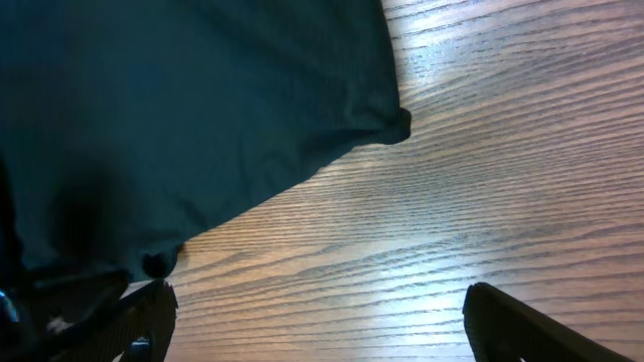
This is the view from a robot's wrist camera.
In this picture, how far from the camera is pixel [326, 47]? Tell me briefly.
The depth is 7.5 inches.
Give me the range from the camera to pixel [472, 85]. Tell me briefly.
6.9 inches.
So how far away from us is pixel [167, 179] in this picture? Tell me briefly.
About 10.0 inches.
So how far away from us is pixel [255, 334] in this picture? Tell me briefly.
Around 10.6 inches.
What depth would a depth sensor at the camera report for pixel [337, 62]? Tell me briefly.
I'd say 7.5 inches.
